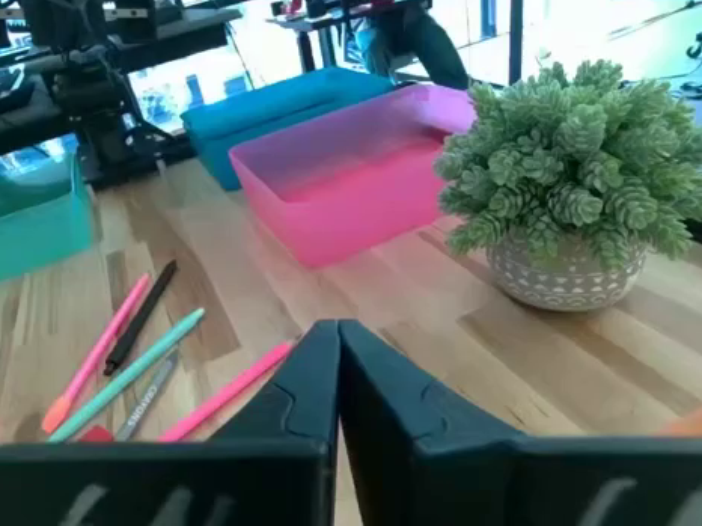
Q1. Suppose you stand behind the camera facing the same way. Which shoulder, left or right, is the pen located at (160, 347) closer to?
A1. left

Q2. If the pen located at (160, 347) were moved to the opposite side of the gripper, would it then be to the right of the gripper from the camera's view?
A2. yes

